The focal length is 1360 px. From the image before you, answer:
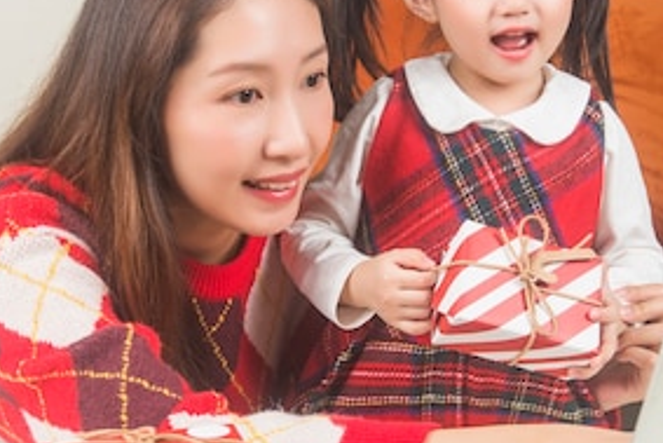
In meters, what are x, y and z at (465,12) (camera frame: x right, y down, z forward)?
(0.16, -0.25, 1.58)

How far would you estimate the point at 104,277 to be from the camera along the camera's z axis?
116cm

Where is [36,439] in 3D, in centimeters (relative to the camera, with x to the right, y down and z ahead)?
(-22, 16, 102)

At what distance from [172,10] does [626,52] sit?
168 centimetres

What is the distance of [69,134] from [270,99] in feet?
0.63

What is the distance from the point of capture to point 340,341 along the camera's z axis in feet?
5.25

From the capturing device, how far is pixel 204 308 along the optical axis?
1346 mm

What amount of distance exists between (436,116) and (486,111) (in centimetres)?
7

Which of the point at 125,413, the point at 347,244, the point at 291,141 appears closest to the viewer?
the point at 125,413

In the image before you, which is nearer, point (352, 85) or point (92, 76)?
point (92, 76)

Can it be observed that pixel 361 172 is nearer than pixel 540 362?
No

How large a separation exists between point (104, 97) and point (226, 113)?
0.38ft

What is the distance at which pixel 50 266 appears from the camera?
1.08 meters

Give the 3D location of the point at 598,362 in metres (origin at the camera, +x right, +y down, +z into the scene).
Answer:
(0.25, 0.13, 1.26)

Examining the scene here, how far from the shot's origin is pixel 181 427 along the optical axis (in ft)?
3.04

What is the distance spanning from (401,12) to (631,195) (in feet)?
3.52

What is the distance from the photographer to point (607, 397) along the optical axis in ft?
4.88

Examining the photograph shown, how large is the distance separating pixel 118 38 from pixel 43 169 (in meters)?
0.13

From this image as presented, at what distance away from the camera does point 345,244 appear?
4.99ft

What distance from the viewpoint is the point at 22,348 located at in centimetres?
105

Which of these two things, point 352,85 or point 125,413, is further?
point 352,85

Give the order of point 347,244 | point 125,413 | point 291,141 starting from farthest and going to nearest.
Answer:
point 347,244 > point 291,141 > point 125,413

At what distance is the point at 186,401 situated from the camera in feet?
3.27
